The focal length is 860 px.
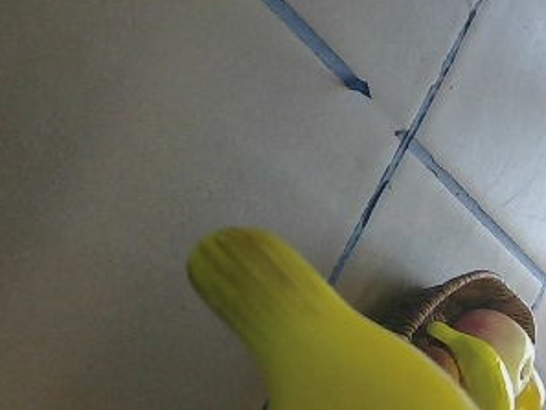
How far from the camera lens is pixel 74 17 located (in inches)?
15.54

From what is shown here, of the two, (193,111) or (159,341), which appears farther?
(159,341)

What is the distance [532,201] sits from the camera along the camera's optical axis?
843mm

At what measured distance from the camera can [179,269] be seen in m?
0.51

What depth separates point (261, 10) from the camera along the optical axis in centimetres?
47.8

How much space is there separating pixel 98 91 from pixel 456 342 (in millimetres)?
417

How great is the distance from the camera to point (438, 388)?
246 mm

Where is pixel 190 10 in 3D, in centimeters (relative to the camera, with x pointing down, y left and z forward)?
(-10.1, 4.3, 44.1)

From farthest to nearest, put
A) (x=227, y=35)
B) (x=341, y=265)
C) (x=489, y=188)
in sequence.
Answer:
1. (x=489, y=188)
2. (x=341, y=265)
3. (x=227, y=35)

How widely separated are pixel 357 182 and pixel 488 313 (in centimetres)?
23.7

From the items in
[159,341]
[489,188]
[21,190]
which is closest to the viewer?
[21,190]

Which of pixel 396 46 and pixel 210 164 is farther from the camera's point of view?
pixel 396 46

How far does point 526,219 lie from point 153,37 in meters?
0.54

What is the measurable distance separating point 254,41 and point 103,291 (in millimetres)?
160

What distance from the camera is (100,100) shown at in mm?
423

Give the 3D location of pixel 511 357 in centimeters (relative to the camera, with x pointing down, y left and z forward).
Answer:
(13.3, -20.8, 74.1)

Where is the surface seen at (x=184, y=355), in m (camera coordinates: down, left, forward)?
(0.091, 0.053, 0.537)

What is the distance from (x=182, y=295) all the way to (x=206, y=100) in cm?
12.0

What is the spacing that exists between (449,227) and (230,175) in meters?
0.29

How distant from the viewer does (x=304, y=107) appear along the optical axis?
53.5 cm

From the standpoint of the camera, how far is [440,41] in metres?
0.62

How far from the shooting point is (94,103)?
1.381 ft

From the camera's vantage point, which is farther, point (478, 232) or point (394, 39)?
point (478, 232)
